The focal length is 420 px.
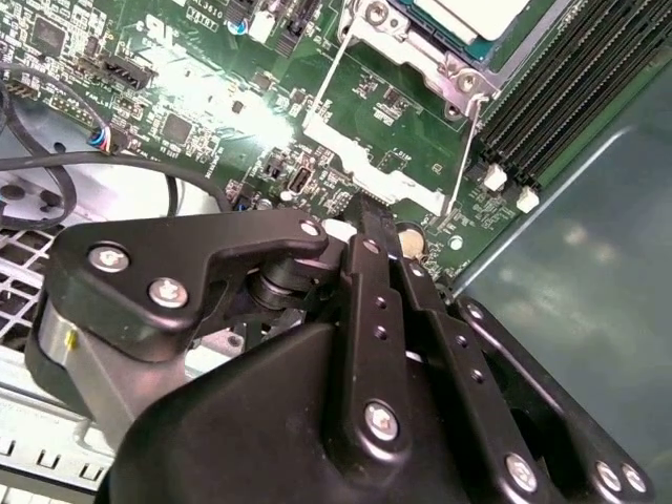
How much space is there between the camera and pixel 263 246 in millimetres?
102

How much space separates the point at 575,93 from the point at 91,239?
0.625ft

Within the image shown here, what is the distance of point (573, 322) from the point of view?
20.2cm

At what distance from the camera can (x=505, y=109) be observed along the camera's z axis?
18.1 cm

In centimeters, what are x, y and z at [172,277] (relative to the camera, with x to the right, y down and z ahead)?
(-3.0, 0.5, 7.7)

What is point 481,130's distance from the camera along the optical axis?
188 millimetres

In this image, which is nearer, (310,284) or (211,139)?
(310,284)

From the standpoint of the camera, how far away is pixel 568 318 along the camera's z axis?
0.647 ft

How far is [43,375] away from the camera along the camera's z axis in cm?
8.1

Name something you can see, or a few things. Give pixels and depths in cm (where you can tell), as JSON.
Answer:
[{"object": "cpu", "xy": [467, 12]}, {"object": "green board", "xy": [200, 114], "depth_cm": 18.5}]

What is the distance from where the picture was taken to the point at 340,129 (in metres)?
0.189

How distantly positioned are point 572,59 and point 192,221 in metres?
0.168

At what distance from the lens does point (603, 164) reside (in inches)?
7.17

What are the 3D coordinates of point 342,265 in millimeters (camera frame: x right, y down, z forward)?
(2, 5, 117)

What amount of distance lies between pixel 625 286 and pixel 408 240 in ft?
0.322

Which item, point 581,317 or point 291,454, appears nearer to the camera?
point 291,454

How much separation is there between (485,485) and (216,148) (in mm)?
173

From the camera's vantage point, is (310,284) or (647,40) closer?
(310,284)
